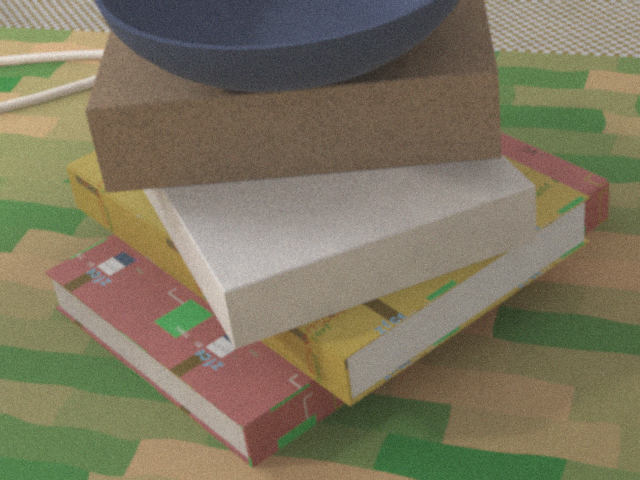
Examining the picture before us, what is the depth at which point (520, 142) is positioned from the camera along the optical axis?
0.729 metres

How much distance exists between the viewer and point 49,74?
0.915 m

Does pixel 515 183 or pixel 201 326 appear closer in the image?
pixel 515 183

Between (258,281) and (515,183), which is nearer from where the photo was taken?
(258,281)

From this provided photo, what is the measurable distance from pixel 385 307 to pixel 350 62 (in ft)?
0.373

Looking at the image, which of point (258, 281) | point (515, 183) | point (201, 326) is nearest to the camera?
point (258, 281)

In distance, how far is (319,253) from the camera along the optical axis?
566mm

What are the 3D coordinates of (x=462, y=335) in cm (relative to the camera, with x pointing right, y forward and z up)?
(7.1, 64.2, -4.7)

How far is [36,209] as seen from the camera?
77.7 cm

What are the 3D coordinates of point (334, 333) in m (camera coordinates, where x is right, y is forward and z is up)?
(0.006, 0.572, -0.041)

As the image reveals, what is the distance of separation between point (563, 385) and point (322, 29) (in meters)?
0.204

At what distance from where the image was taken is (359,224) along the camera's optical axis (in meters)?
0.579

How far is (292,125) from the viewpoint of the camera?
599mm

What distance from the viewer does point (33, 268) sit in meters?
0.729

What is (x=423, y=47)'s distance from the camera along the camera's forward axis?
60.6 cm

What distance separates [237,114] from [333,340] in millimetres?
114

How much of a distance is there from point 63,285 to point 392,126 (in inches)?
7.73
